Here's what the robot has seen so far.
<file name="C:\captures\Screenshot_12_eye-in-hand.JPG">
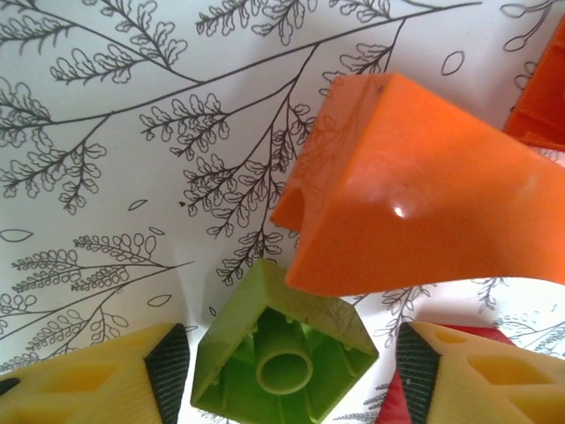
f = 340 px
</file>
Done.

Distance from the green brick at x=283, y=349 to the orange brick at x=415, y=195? Close to 0.044 m.
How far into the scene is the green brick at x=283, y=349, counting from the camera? Its depth is about 0.076 m.
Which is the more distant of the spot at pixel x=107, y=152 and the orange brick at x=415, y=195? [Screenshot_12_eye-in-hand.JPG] The spot at pixel x=107, y=152, by depth.
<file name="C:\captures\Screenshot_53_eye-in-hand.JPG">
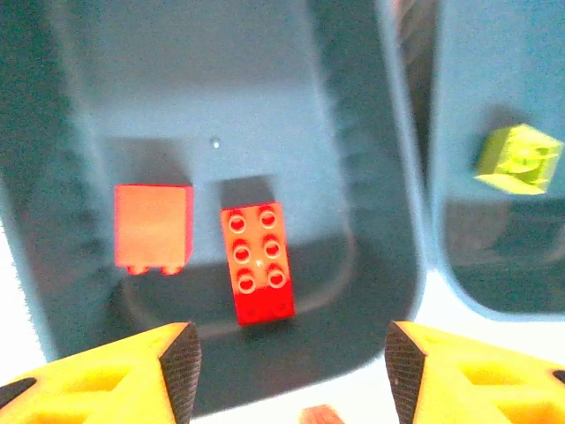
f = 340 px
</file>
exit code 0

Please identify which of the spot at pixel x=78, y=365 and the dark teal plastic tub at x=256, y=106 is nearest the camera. The spot at pixel x=78, y=365.
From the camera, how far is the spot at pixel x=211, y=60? Looks like 0.192 m.
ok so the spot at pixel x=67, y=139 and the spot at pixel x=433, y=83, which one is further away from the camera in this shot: Farther: the spot at pixel x=67, y=139
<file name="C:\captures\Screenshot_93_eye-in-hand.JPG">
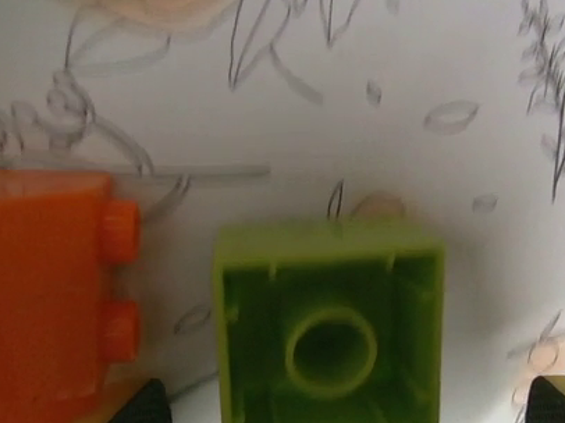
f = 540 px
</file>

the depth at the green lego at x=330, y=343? 0.083 m, roughly.
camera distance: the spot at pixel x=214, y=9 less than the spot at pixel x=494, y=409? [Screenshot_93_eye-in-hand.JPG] yes
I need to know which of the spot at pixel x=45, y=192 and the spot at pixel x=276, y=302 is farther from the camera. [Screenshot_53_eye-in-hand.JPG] The spot at pixel x=276, y=302 is further away.
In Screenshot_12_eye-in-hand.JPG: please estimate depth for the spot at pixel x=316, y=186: It's roughly 0.063 m from the lens.
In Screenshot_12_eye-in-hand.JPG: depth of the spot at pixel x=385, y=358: 0.110 m.
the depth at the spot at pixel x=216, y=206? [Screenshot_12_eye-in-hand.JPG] Looks like 0.085 m.
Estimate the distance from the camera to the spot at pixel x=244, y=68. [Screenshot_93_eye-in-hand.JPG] The spot at pixel x=244, y=68 sits about 0.088 m away.
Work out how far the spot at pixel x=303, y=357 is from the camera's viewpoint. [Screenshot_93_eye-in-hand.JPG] Depth: 0.081 m.
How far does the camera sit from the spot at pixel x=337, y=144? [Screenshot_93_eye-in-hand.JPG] The spot at pixel x=337, y=144 sits about 0.092 m away.
